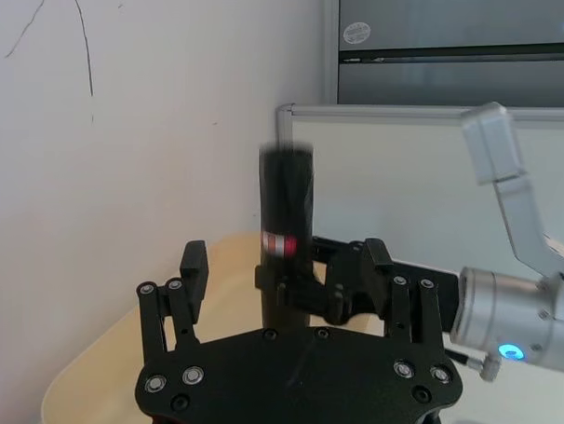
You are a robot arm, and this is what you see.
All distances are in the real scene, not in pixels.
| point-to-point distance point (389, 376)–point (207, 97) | 21.8 in |
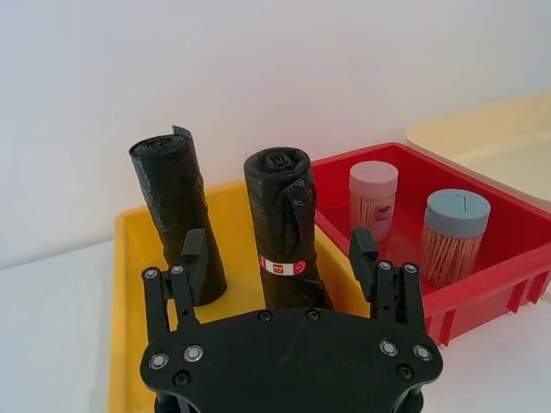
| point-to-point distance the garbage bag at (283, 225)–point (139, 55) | 11.4 in |
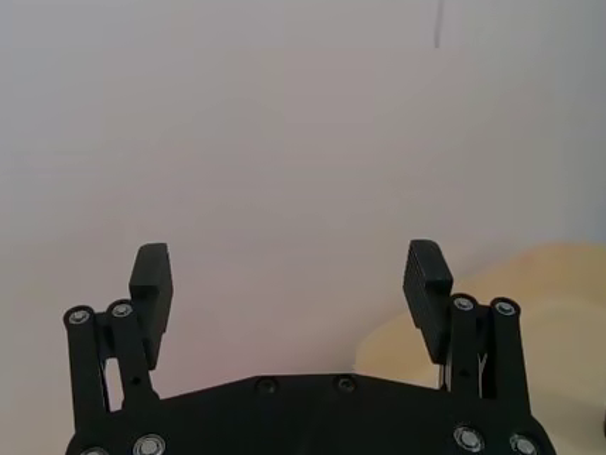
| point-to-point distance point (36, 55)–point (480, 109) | 18.2 in |
